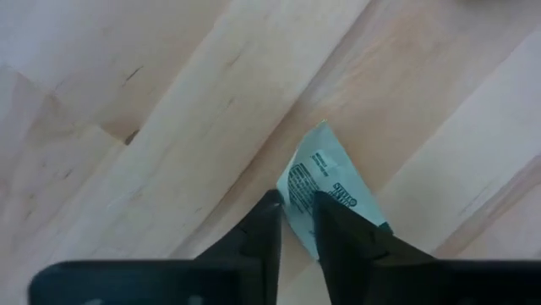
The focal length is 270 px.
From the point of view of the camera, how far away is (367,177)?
10.5 centimetres

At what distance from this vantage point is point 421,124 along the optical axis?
0.330 ft

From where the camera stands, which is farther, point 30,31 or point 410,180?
point 410,180

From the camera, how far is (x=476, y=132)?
10.4cm

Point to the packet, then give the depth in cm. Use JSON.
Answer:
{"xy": [347, 191], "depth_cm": 10.1}

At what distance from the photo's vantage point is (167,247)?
106 mm

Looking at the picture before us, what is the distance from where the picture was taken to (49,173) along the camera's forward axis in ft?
0.301

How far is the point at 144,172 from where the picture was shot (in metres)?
0.095

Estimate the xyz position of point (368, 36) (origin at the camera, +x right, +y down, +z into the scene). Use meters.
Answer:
(0.031, -0.039, 0.089)

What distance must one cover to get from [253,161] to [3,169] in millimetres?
83

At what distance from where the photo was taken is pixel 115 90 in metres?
0.086

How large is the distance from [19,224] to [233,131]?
8.4 centimetres

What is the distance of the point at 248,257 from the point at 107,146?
6.4cm

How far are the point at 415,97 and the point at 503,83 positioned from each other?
0.034 m

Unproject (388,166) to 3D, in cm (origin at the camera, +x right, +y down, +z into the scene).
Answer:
(4.4, 0.4, 10.5)

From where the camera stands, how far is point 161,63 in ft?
0.278

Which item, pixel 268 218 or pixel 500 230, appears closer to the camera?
pixel 268 218

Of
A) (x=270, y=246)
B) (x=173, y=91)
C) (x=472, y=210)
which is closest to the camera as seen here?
(x=270, y=246)
